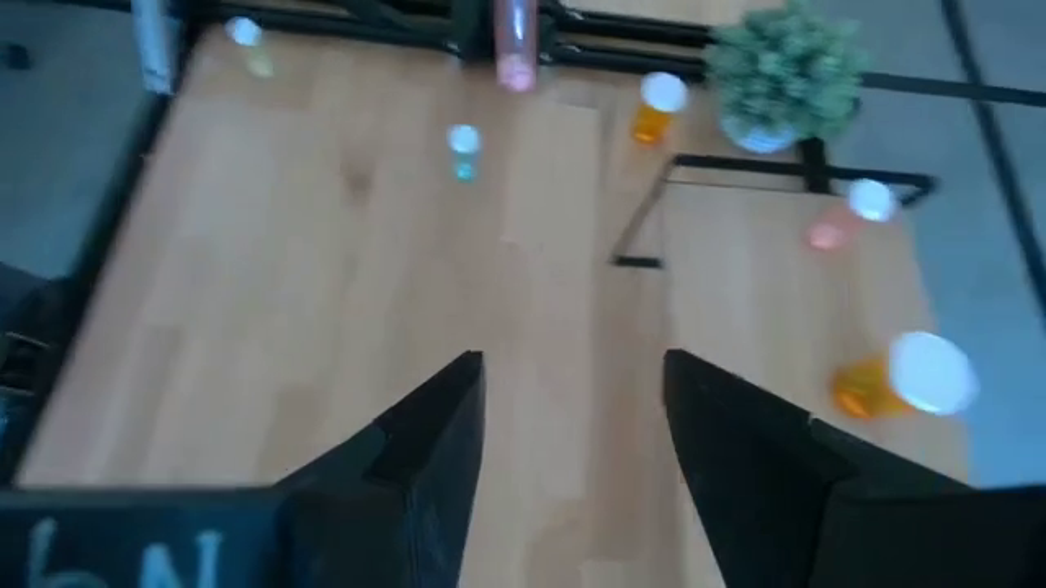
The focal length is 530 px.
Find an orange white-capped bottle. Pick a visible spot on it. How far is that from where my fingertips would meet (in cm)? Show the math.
Where the fingertips would meet: pixel (569, 380), depth ≈ 10.9 cm
Orange white-capped bottle: pixel (870, 206), depth ≈ 34.2 cm
Forward = object depth − fingertip depth = 34.2 − 10.9 = 23.3 cm
Right of the fingertips ≈ 22.0 cm
Down from the fingertips ≈ -7.4 cm
Straight-line distance = √(forward² + right² + down²) = √(23.3² + 22.0² + (-7.4)²) = 32.9 cm
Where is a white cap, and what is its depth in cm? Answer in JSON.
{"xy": [932, 369], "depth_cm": 29.1}
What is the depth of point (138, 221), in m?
0.524
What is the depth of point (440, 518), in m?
0.073
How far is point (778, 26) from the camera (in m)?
0.493
